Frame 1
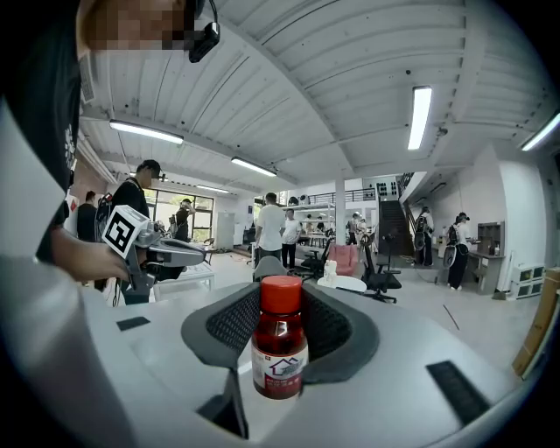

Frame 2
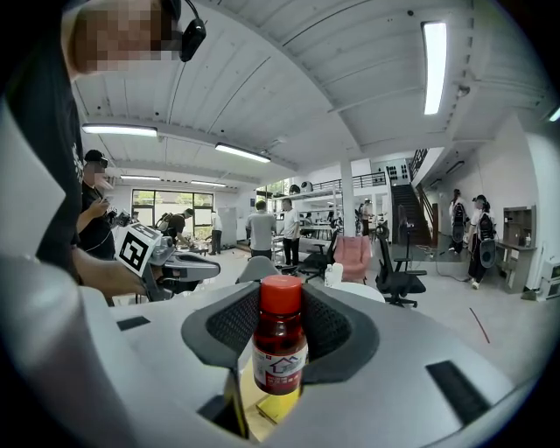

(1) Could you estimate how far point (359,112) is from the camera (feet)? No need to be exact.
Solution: About 5 feet
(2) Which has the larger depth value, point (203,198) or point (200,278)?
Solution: Point (203,198)
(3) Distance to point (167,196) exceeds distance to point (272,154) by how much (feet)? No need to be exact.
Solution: About 4 feet
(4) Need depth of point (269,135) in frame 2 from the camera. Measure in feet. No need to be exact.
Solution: About 8 feet
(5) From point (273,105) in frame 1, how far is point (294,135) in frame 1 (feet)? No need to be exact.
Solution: About 3 feet
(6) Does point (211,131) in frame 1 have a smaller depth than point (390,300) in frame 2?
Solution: No
